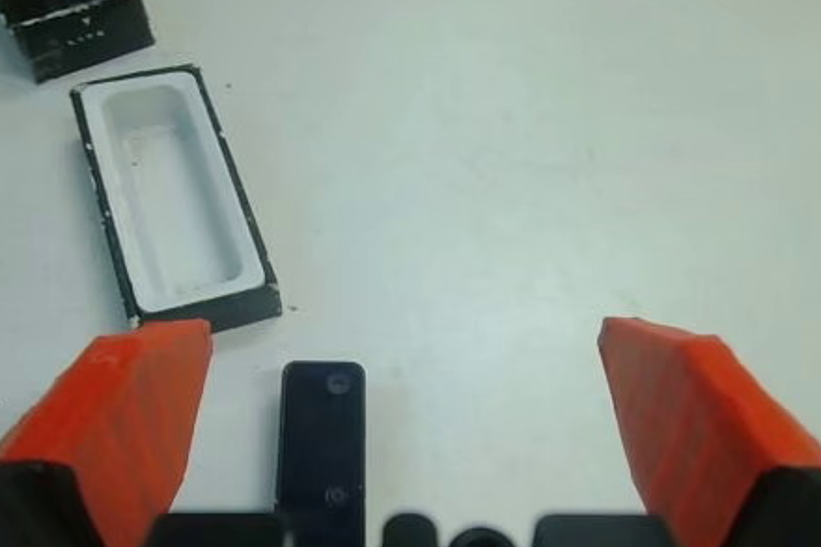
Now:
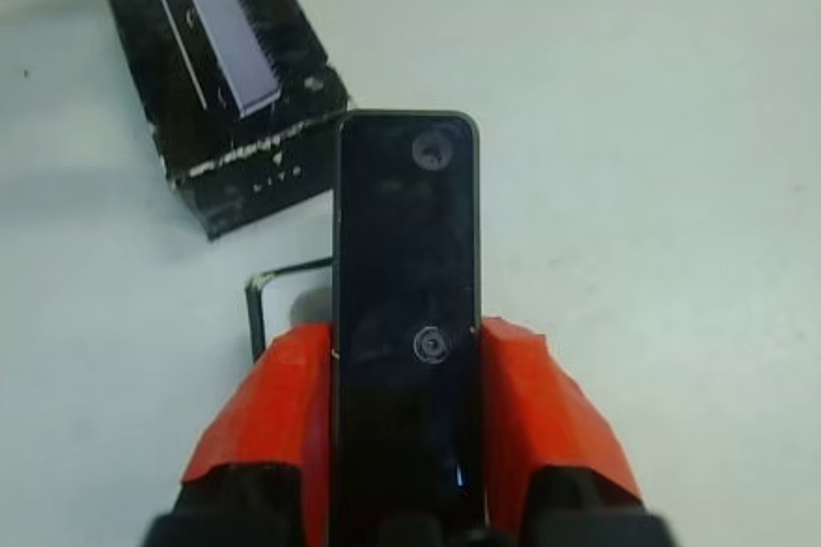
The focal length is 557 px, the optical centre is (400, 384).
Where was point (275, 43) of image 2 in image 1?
out of view
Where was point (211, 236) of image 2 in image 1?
[38, 80]
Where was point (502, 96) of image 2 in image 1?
[245, 4]
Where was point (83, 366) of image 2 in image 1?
out of view
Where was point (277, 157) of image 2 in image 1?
[86, 20]
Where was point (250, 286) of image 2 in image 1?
[73, 92]
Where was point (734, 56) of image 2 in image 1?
out of view
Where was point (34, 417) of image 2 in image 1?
out of view
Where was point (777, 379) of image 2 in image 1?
[407, 157]
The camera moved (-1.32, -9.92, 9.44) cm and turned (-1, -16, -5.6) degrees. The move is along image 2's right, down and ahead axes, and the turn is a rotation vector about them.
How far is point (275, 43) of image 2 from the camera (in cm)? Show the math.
Same point in image 1: out of view, so can't triangulate
Depth by eye: about 16.0 cm
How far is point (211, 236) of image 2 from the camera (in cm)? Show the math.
Same point in image 1: (38, 80)
Lens distortion: small
Without the rotation = (38, 80) rotated by (1, 16, 5.6) degrees = (254, 81)
Disparity in y = 81 - 236 = -155 px
Pixels from centre = 81 - 384 = -303 px
Depth = (focal length * move down - pixels from centre * move ahead) / disparity = (557 * (-9.92) - (-303) * 9.44) / (-155) = (-5525.44 - (-2860.32)) / (-155) = -2665.12 / (-155) = 17.2 cm
